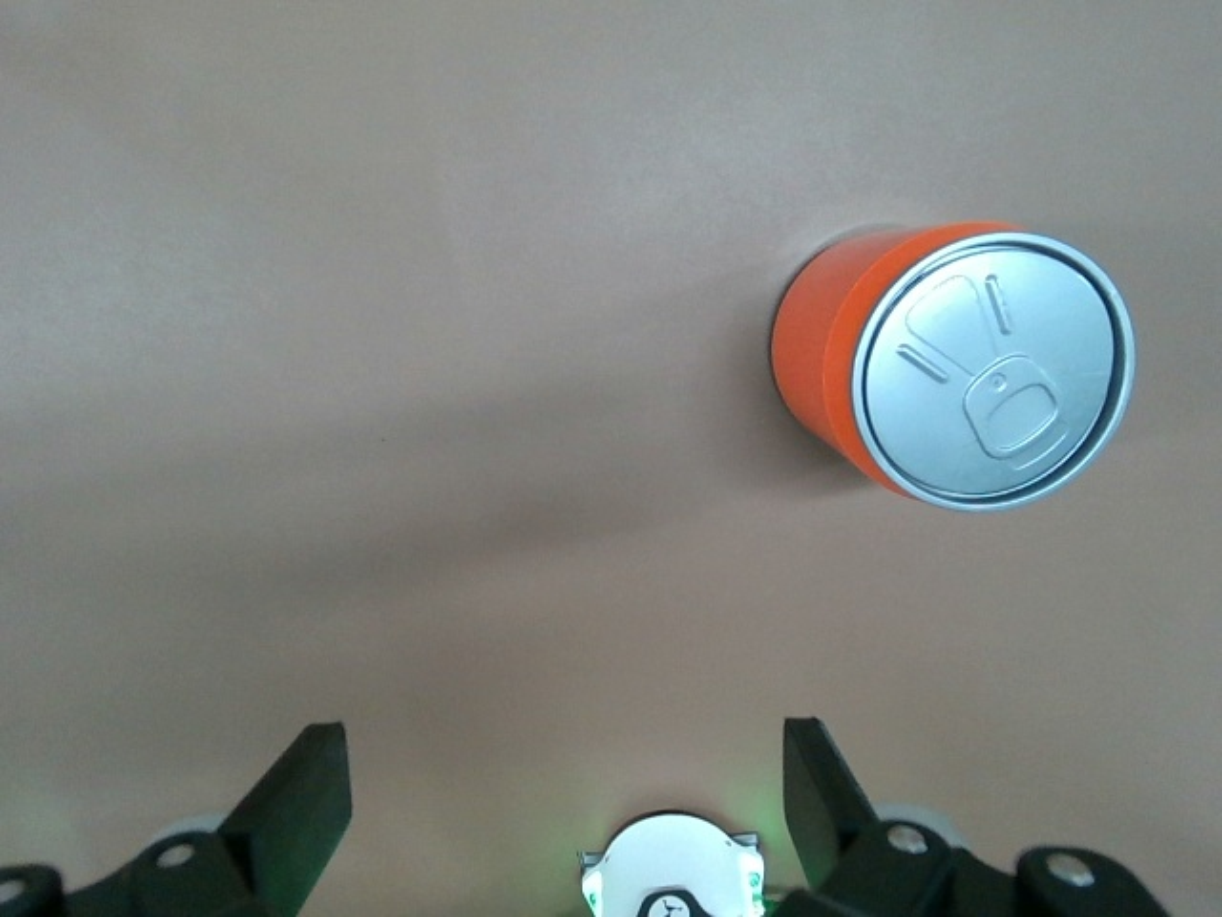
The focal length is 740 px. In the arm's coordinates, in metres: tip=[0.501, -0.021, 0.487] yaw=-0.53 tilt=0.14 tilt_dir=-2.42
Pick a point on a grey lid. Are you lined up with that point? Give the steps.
Grey lid: pixel (995, 354)
Going straight down, the gripper lands at: (621, 392)
Gap right in the image ≈ 0.222 m
Gap up in the image ≈ 0.051 m
Image right, in the arm's axes = (cos(yaw), sin(yaw)) = (cos(-0.53), sin(-0.53)) = (0.863, -0.506)
Image up, in the arm's axes = (-sin(yaw), cos(yaw)) = (0.506, 0.863)
Move = gap right × image right + gap up × image up = 0.222 × (0.863, -0.506) + 0.051 × (0.506, 0.863) = (0.217, -0.068) m
Goal = tip + move = (0.501, -0.021) + (0.217, -0.068) = (0.718, -0.089) m
Distance to move = √(0.217² + (-0.068)²) = 0.227 m
Lined up (within 0.02 m)? 0.227 ≥ 0.02, so no
